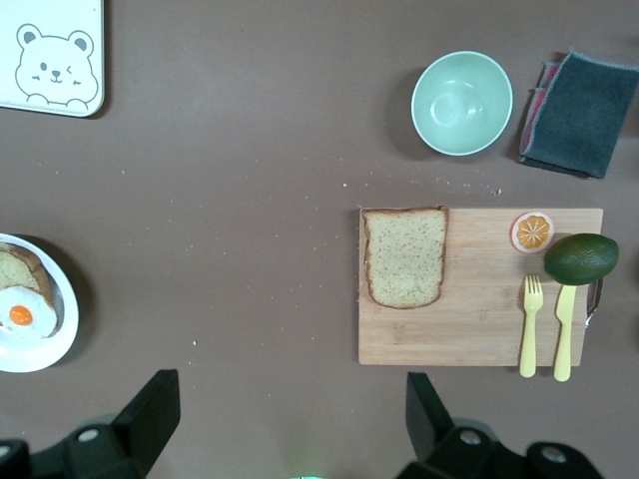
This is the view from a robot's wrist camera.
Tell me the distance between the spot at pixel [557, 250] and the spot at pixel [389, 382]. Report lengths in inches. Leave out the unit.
12.1
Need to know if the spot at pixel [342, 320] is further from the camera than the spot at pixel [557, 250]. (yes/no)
yes
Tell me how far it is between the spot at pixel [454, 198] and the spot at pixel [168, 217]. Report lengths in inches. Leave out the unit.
16.3
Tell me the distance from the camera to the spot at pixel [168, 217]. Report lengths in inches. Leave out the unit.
22.3
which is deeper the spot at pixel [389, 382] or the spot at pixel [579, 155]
spot at pixel [389, 382]
